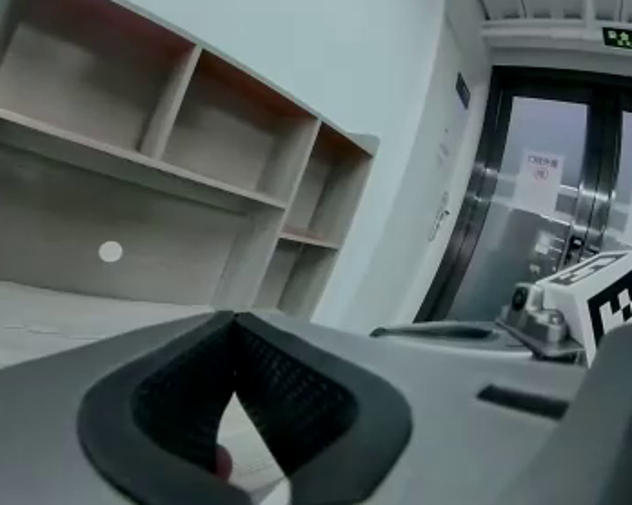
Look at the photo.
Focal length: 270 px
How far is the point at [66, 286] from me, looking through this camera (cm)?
42.4 centimetres.
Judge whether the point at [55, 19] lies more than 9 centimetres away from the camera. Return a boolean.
True
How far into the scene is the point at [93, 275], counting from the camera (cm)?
45.9 centimetres.
